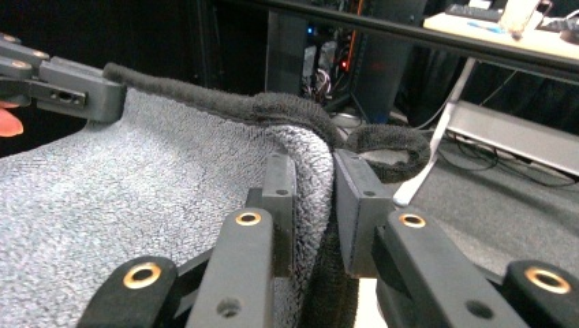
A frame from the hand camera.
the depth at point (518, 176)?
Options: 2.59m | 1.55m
1.55m
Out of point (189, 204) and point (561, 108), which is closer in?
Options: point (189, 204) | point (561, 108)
point (189, 204)
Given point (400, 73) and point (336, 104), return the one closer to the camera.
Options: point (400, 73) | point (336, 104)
point (400, 73)
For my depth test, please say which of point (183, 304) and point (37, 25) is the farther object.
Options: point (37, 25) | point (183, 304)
point (37, 25)
